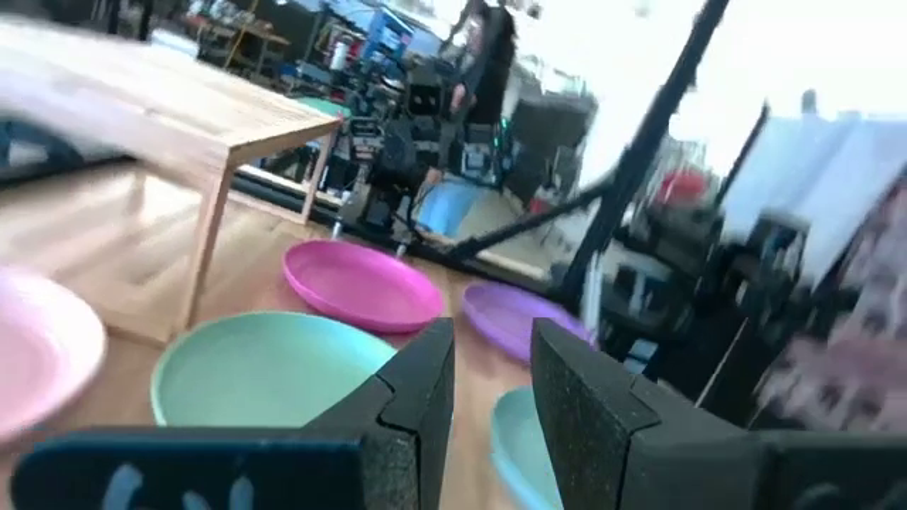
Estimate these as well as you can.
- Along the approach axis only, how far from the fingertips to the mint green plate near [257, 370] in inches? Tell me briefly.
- About 8.6 inches along the axis.
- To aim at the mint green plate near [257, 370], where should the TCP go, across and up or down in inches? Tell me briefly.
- Slide 6.8 inches to the left and 6.1 inches down.
